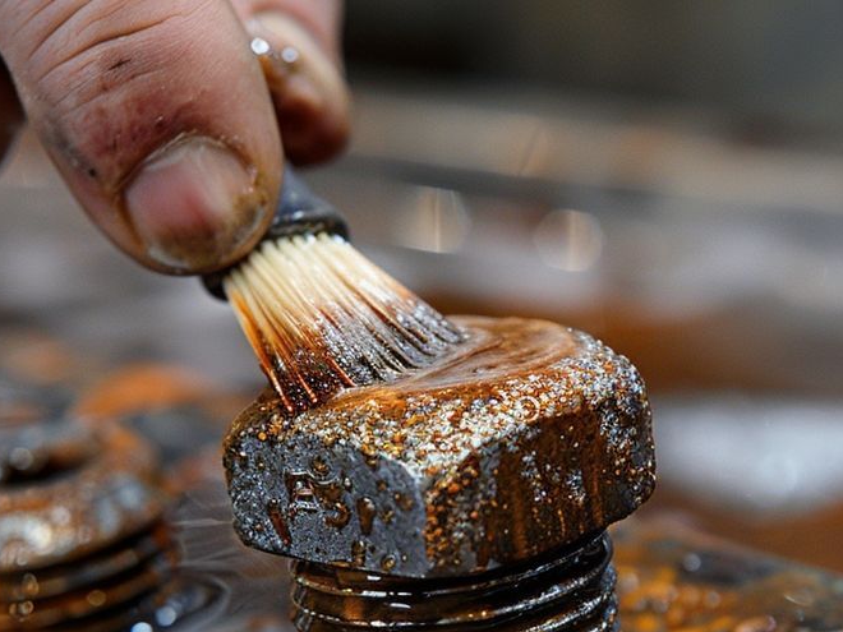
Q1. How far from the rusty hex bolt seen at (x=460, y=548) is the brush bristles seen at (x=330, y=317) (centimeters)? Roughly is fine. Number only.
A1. 3

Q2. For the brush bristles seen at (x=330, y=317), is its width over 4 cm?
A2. No

